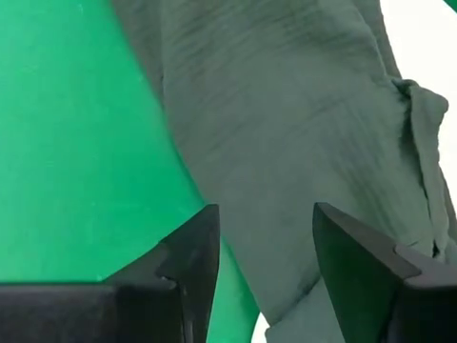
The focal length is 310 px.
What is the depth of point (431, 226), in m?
0.194
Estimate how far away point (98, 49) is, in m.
0.216
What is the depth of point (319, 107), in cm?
20.8
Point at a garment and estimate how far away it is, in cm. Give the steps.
Pixel: (305, 129)
Endpoints: (197, 185), (414, 82)
Apparent span = √((414 − 197)² + (185 − 82)²) = 240 px
Physical span ≈ 16.5 cm
Distance = focal length × physical span ÷ apparent span = 310 × 16.5 ÷ 240 = 21.3 cm
